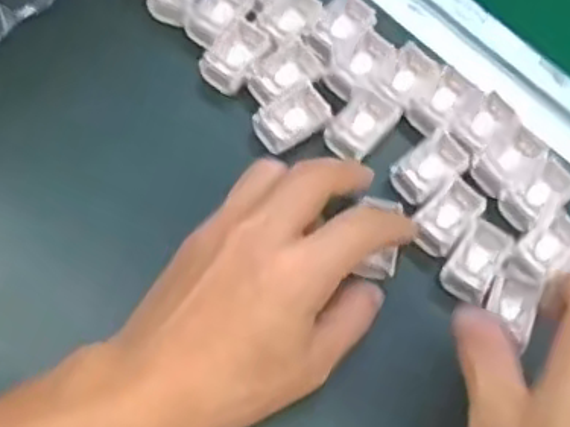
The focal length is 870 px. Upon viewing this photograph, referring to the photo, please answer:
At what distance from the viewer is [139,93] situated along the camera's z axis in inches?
17.33

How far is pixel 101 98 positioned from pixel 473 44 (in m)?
0.195

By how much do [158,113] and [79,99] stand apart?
40 mm

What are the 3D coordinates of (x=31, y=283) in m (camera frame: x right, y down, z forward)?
(-0.127, 0.035, 0.428)

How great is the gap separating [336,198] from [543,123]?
0.426ft

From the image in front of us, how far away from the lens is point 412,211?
0.420m

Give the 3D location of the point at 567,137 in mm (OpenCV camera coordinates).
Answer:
(141, -38, 450)

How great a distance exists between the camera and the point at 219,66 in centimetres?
43.5

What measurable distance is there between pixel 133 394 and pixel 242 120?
0.168m

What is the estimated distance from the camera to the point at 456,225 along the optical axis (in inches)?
16.64

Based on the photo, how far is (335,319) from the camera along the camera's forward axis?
14.52 inches

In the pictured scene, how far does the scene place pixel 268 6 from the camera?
452 mm

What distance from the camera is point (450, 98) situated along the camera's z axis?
449mm

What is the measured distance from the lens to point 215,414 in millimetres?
337

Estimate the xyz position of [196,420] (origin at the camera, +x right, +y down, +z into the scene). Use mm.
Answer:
(-34, 80, 335)

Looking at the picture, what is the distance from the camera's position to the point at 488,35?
475 mm

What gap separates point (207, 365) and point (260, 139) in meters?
0.137

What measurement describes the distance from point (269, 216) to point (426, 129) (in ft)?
0.400
